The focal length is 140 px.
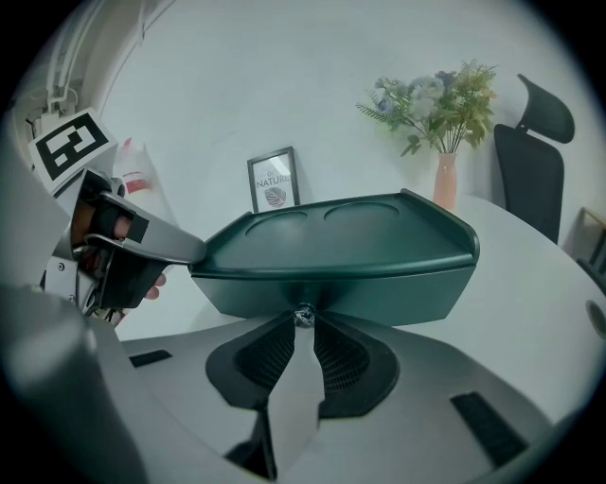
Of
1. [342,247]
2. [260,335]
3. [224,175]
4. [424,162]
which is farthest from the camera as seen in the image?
[224,175]

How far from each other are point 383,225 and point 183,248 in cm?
18.4

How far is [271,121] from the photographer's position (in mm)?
338

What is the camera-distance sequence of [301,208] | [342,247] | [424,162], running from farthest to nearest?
[424,162]
[301,208]
[342,247]

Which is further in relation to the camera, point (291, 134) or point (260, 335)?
point (291, 134)

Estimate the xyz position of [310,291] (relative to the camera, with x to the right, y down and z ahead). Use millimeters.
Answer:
(5, 35, 95)

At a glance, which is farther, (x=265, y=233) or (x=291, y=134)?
(x=291, y=134)

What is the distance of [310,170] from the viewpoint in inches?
15.47

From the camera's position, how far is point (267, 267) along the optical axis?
0.104m

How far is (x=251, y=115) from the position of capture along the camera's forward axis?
0.336 meters

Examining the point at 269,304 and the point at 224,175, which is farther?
the point at 224,175

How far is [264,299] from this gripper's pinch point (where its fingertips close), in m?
0.028

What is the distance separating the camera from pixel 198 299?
0.186 meters

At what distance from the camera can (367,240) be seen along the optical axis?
0.116 meters

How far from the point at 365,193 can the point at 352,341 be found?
0.412m

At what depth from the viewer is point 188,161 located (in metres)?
0.441

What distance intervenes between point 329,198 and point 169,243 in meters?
0.401

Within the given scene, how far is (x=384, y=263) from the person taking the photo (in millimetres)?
79

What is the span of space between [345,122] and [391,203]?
31.2 cm

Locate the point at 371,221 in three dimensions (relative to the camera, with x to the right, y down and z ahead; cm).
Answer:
(6.8, -2.0, 13.4)

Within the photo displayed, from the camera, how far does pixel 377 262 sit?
81 millimetres

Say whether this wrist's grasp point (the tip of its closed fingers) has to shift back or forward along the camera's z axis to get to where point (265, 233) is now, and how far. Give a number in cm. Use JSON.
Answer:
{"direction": "forward", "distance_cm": 4.8}

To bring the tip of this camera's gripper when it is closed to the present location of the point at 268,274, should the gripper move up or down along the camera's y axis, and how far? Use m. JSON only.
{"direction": "up", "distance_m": 0.030}

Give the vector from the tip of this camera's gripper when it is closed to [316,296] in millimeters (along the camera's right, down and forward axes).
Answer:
(18, -10, 1)

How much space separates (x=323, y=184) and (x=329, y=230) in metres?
0.314

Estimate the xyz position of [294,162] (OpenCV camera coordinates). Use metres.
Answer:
(-0.023, -0.223, 0.371)

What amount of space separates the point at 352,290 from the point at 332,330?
2.8cm
